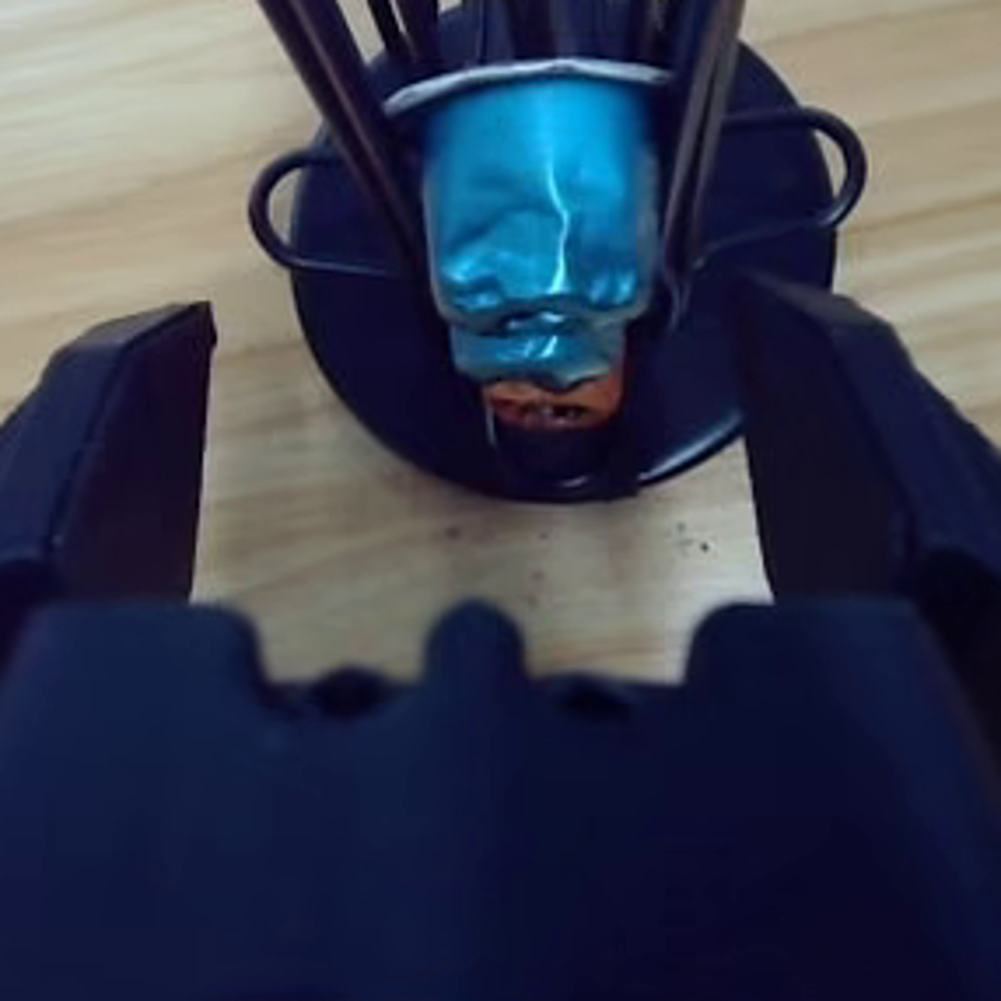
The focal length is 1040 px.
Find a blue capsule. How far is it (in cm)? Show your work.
Position in the image: (544, 222)
Edge pixels: (425, 225), (659, 225)
Apparent size = 659 − 425 = 234 px
True size ≈ 2.6 cm
Distance = focal length × true size / apparent size = 1040 × 2.6 / 234 = 11.6 cm
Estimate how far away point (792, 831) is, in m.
0.049
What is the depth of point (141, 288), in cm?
22.6
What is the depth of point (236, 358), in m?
0.220
